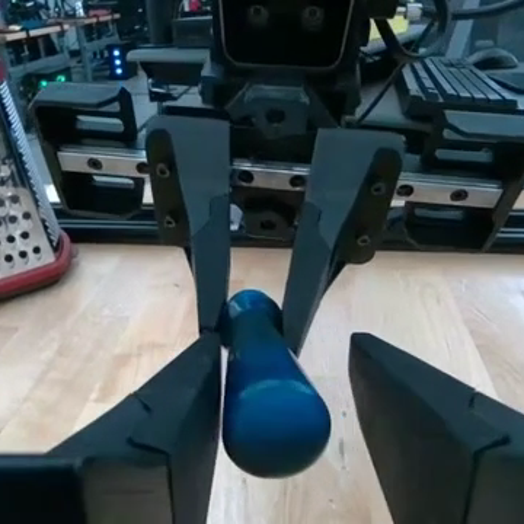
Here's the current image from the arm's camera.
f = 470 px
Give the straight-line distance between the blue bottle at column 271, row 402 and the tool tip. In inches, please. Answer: 1in
